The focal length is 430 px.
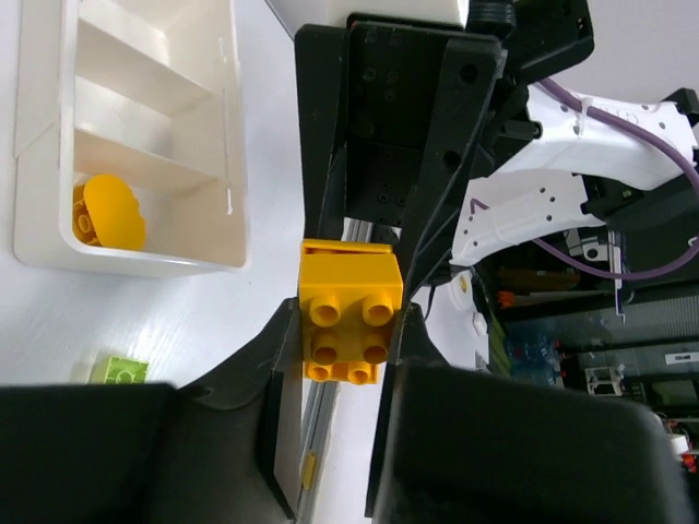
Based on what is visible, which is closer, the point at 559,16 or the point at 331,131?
the point at 331,131

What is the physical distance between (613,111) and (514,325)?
455.6 cm

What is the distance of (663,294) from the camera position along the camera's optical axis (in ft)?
11.940

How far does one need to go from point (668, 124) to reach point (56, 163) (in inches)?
18.19

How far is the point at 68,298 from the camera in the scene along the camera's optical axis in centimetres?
31.1

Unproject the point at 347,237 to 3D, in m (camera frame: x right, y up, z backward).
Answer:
(-0.003, 0.044, -0.665)

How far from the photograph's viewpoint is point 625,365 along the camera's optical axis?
4.138 meters

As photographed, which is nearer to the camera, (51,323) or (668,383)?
(51,323)

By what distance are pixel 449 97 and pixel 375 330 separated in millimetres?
96

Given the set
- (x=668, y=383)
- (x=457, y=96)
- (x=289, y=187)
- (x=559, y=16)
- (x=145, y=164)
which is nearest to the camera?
(x=457, y=96)

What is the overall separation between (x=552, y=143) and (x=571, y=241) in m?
0.773

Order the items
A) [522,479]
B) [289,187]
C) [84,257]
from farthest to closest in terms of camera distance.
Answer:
[289,187] > [84,257] > [522,479]

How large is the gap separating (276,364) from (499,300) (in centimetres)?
481.6

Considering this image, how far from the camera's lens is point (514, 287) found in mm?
4524

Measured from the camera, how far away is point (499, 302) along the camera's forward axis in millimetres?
4609

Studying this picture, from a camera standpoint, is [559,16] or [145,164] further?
[145,164]

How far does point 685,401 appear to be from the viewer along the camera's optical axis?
3.825 m

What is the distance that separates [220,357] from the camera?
41.5 centimetres

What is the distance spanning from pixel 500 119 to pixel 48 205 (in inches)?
11.48

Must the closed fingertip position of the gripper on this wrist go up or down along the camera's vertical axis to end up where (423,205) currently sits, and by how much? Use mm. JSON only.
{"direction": "up", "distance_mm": 41}

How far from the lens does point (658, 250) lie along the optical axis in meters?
0.765

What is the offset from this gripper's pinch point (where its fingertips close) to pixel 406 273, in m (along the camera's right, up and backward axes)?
(0.030, 0.014, -0.029)

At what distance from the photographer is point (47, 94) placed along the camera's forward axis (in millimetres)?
273

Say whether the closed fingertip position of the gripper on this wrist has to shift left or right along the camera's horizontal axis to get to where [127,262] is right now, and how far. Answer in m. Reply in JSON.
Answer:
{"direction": "left", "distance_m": 0.142}

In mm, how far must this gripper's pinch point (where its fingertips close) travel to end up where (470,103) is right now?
96

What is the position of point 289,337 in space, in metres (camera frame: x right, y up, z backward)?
(-0.015, -0.018, -0.107)

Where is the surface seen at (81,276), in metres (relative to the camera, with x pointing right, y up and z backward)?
(-0.203, -0.008, -0.322)
